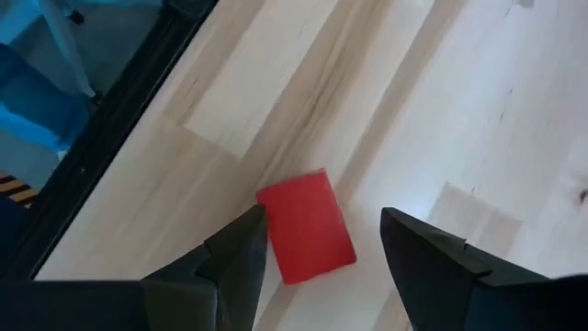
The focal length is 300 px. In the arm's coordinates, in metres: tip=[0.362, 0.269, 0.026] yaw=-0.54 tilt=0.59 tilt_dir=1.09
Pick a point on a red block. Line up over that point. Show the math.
Red block: pixel (306, 225)
Where the gripper would land: (325, 219)
Error right in the picture ~ -0.007 m
Error up in the picture ~ -0.003 m
Picture right, in the arm's axes = (cos(yaw), sin(yaw)) = (cos(-0.54), sin(-0.54)) = (0.858, -0.514)
Picture up, in the arm's axes = (-sin(yaw), cos(yaw)) = (0.514, 0.858)
Move = error right * picture right + error up * picture up = -0.007 * (0.858, -0.514) + (-0.003) * (0.514, 0.858) = (-0.008, 0.001) m
Target = tip + move = (0.362, 0.269) + (-0.008, 0.001) = (0.354, 0.270) m
Length of the move = sqrt((-0.008)**2 + 0.001**2) = 0.008 m
Lined up before the move (within 0.02 m)? 0.008 < 0.02, so yes
